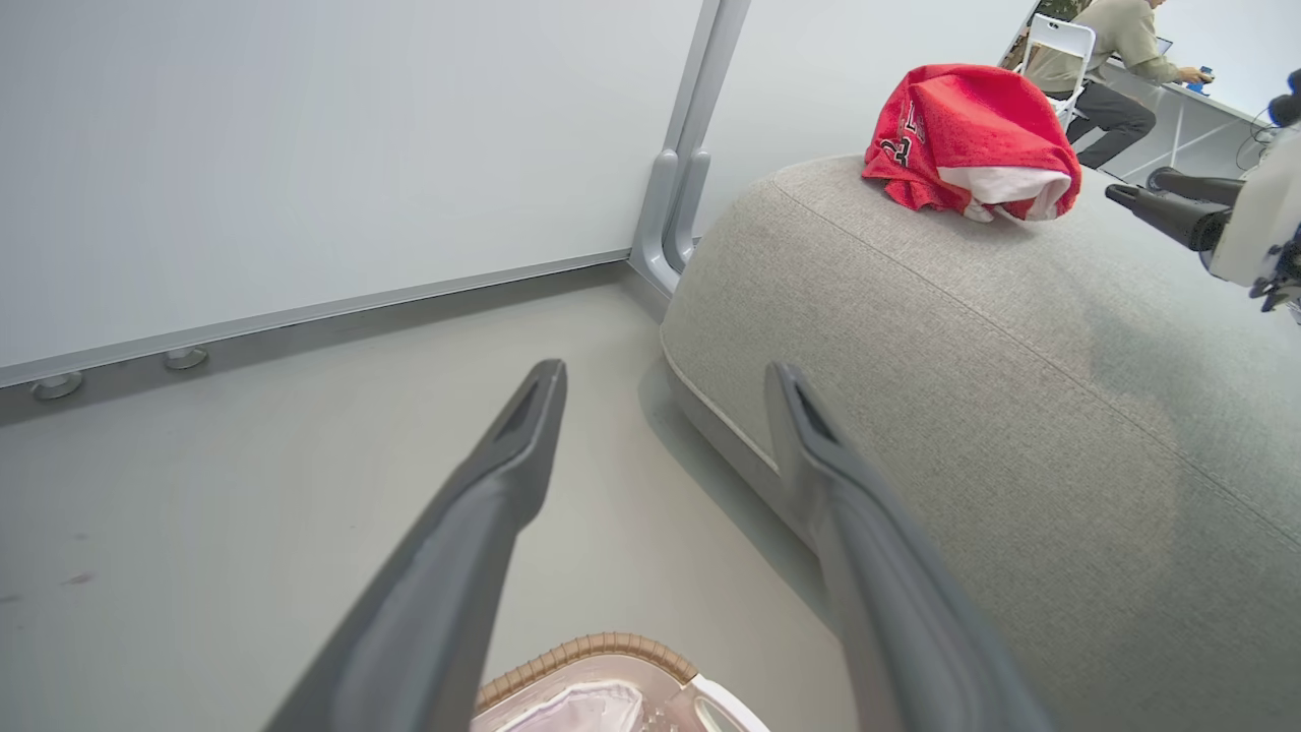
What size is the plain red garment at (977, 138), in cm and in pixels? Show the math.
True size: about 12.3 cm
Edge pixels: (966, 214), (988, 66)
Apparent size = sqrt((988 - 966)^2 + (214 - 66)^2) = 150 px
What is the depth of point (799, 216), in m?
0.412
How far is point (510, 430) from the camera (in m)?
0.085
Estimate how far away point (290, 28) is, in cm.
35.1
